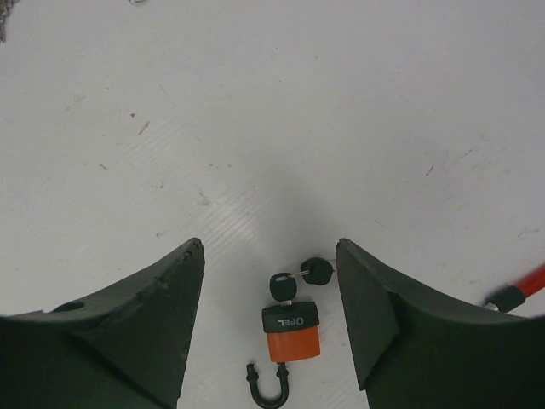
The lateral correction needed for the padlock at (290,325) is to the right.
